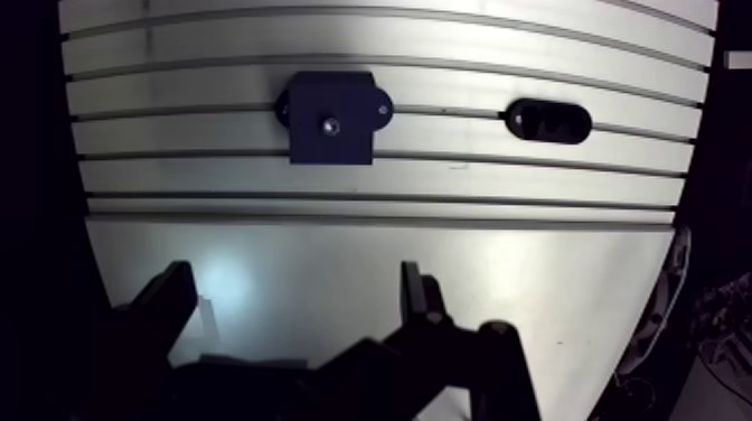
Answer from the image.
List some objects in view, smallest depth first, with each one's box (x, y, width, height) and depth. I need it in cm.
- dark blue square block: [276, 72, 117, 93], 36.0 cm
- black oval plastic part: [506, 99, 86, 45], 41.3 cm

